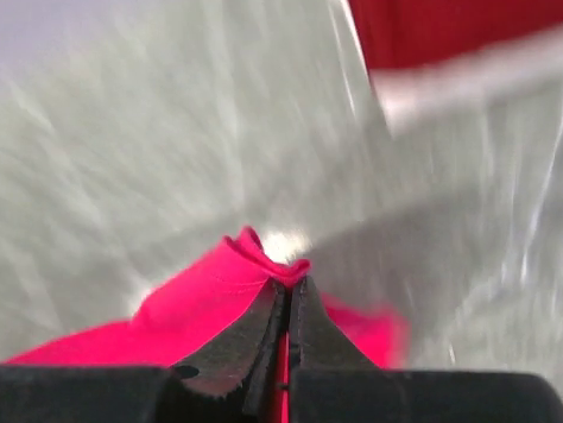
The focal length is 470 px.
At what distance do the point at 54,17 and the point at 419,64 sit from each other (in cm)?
34.8

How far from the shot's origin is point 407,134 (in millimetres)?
410

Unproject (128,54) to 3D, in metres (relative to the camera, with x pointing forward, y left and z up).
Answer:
(0.492, 0.156, 0.161)

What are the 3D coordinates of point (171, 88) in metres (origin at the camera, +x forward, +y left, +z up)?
(0.477, 0.109, 0.122)

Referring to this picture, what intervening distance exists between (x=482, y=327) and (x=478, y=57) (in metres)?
0.223

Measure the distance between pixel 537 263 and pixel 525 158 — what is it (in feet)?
0.290

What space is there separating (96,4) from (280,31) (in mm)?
182

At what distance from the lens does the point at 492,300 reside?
0.385m

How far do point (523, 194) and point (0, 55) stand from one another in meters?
0.516

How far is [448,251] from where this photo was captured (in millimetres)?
397

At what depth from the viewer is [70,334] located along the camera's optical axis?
50.1 centimetres

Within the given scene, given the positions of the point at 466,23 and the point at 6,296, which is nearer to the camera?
the point at 466,23

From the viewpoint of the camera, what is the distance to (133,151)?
487 millimetres

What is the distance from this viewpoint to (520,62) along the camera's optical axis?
36.6 cm

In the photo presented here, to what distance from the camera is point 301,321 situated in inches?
4.02

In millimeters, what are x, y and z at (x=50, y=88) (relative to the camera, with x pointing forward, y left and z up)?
(519, 248, 132)

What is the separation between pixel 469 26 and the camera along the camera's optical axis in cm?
36.0

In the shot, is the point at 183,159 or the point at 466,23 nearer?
the point at 466,23

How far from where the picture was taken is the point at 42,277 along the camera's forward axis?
51.4 centimetres

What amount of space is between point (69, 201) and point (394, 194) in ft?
1.113

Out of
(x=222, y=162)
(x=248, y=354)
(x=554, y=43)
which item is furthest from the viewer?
(x=222, y=162)

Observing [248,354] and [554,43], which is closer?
[248,354]

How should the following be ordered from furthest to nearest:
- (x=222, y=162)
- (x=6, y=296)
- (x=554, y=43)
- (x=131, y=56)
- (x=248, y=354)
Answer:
(x=6, y=296) → (x=131, y=56) → (x=222, y=162) → (x=554, y=43) → (x=248, y=354)
